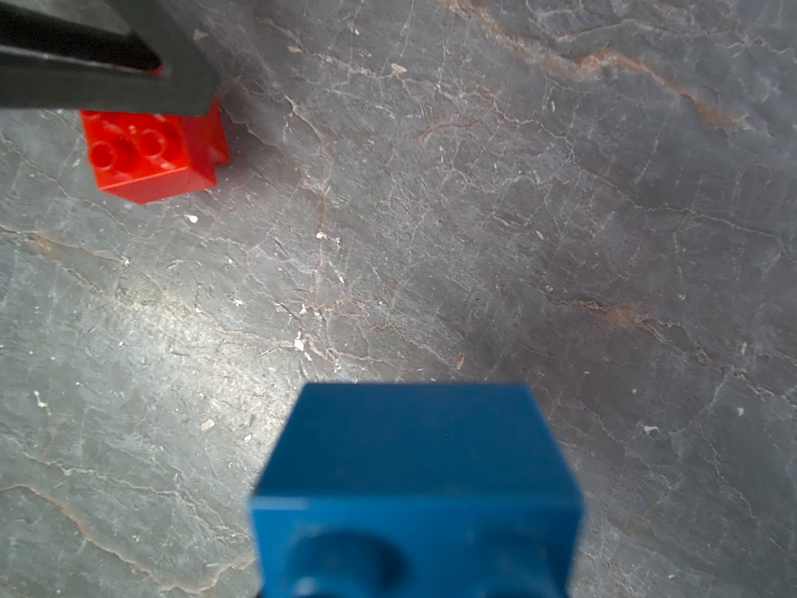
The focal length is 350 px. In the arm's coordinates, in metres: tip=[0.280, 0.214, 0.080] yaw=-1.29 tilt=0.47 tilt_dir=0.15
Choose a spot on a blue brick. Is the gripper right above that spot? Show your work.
Blue brick: pixel (480, 513)
Going straight down, the gripper lands at: (401, 413)
Error right in the picture ≈ 0.008 m
Error up in the picture ≈ 0.021 m (as if seen from straight overhead; perspective puts the point's pixel below the landing spot)
Picture right, in the arm's axes = (cos(yaw), sin(yaw)) = (cos(-1.29), sin(-1.29)) = (0.277, -0.961)
Picture up, in the arm's axes = (-sin(yaw), cos(yaw)) = (0.961, 0.277)
Move = error right × picture right + error up × picture up = 0.008 × (0.277, -0.961) + 0.021 × (0.961, 0.277) = (0.022, -0.002) m
Goal = tip + move = (0.280, 0.214) + (0.022, -0.002) = (0.302, 0.212) m
Distance to move = √(0.022² + (-0.002)²) = 0.022 m
Lined up (within 0.02 m)? 0.022 ≥ 0.02, so no
